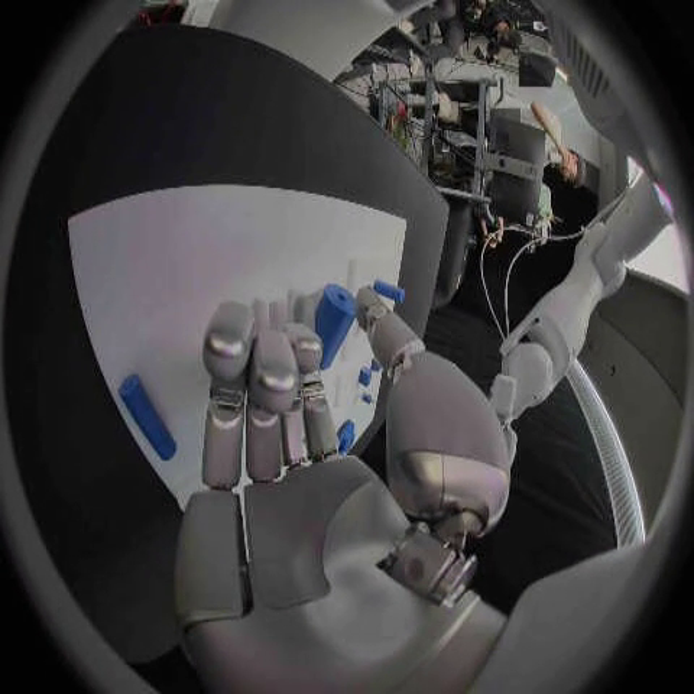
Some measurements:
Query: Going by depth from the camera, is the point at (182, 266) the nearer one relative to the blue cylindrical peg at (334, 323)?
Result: yes
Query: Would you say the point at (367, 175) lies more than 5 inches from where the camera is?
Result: yes
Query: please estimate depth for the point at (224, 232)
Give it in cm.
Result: 10.1 centimeters
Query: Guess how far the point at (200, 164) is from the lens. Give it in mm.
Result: 74 millimeters
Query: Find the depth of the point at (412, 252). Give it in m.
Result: 0.365 meters
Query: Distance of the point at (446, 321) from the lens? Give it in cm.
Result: 223.6 centimeters
